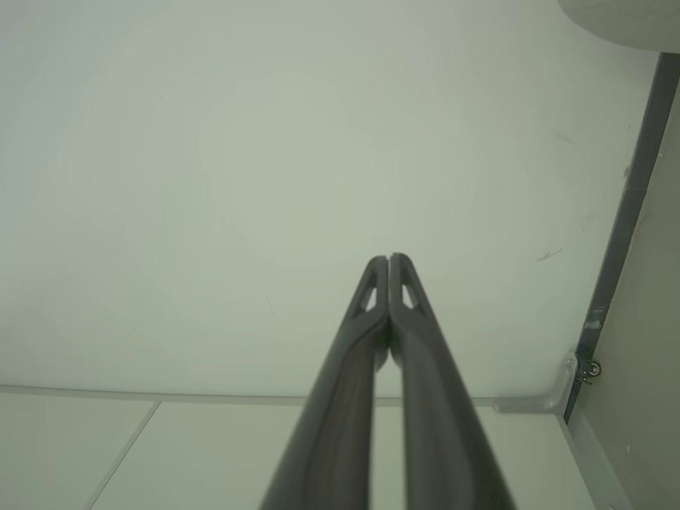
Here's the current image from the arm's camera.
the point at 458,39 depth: 617 mm
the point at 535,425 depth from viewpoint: 902 mm
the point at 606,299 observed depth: 751 mm
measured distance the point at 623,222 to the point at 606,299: 184 mm
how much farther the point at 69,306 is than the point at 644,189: 282 mm
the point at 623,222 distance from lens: 695 mm
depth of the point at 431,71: 640 mm
